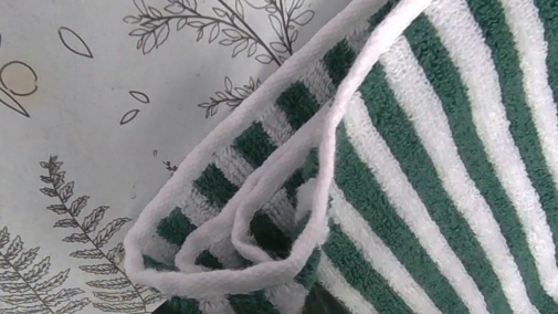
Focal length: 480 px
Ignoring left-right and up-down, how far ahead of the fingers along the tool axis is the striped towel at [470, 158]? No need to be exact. Depth-wise, along the approach, the striped towel lies in front of the fingers by 29mm.
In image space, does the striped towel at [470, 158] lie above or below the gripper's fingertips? In the camera image, the striped towel at [470, 158] is above the gripper's fingertips.
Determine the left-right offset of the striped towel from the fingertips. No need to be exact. The lateral move that lines the hand up with the striped towel is 67mm to the right.
